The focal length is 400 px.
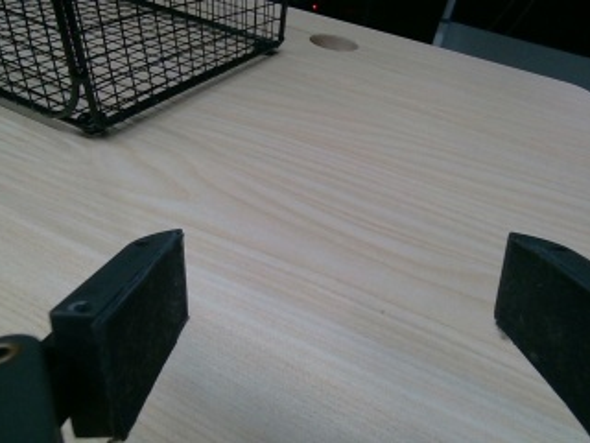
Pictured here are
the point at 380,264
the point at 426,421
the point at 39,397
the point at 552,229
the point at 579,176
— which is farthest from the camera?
the point at 579,176

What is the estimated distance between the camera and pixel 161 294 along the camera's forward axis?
0.075 m

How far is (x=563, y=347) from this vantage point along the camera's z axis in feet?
0.237

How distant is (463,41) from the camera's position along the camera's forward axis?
1801 millimetres

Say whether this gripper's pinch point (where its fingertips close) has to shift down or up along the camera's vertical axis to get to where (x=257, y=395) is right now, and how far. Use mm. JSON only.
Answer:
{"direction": "down", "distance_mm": 48}

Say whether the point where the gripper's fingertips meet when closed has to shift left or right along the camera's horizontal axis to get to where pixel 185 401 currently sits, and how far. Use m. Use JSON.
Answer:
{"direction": "left", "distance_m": 0.044}

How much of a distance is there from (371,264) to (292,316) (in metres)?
0.045

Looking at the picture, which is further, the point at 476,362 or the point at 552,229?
the point at 552,229

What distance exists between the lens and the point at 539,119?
322mm

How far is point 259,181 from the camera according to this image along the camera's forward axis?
0.208m

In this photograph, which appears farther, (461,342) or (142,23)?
(142,23)

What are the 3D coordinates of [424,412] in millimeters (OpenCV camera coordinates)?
(42, 61, 127)

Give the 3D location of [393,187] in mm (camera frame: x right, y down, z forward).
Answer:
(55, -19, 221)

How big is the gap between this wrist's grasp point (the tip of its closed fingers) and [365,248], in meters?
0.072

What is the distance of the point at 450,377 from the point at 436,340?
1.4cm

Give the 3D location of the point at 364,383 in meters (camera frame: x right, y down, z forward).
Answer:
(0.023, 0.054, 0.132)

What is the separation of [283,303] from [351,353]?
0.031 m

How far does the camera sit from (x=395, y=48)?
1.344 ft

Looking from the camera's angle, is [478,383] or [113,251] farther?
[113,251]

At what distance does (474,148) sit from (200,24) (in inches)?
10.33

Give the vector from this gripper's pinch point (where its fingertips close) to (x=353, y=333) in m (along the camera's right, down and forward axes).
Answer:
(0.011, 0.034, 0.034)

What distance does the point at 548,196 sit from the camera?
23.4 cm

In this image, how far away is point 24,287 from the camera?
5.66 inches

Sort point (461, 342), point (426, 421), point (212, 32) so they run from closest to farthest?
point (426, 421) < point (461, 342) < point (212, 32)

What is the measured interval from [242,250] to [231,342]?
44mm

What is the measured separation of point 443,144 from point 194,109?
16.5 centimetres

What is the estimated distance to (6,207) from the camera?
172 mm
